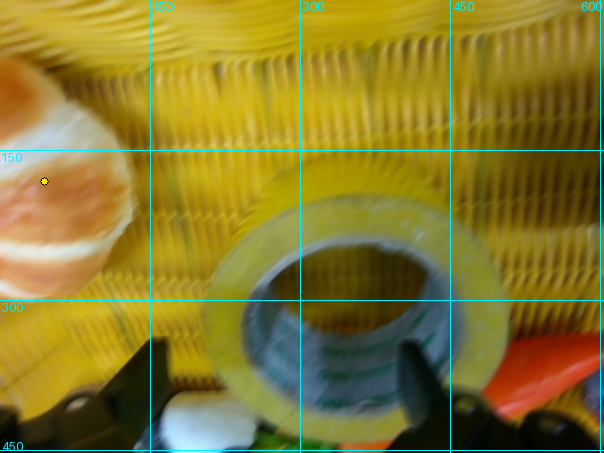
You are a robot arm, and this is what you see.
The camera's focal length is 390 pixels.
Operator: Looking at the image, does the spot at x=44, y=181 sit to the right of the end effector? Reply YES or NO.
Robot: NO
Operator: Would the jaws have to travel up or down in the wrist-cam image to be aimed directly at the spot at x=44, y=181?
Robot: It's up.
